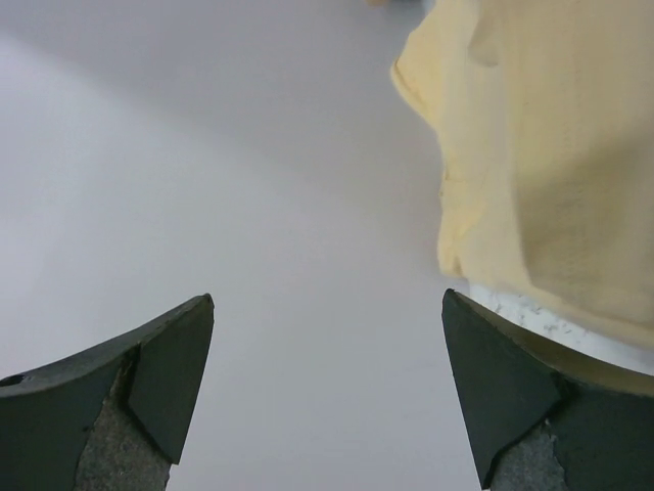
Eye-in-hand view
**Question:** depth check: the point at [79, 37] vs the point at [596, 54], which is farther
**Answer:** The point at [79, 37].

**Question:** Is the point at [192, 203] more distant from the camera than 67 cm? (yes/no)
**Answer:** No.

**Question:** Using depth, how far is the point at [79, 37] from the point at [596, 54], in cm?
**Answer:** Approximately 59.8 cm.

